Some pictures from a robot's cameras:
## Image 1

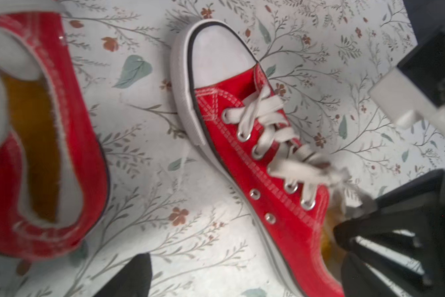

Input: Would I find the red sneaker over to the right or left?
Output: Left.
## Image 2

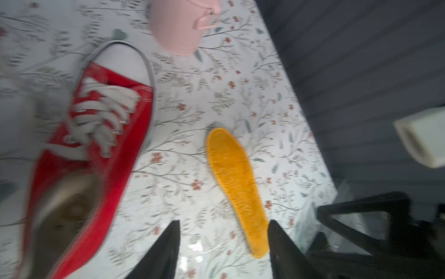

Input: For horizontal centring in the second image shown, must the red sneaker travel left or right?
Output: Right.
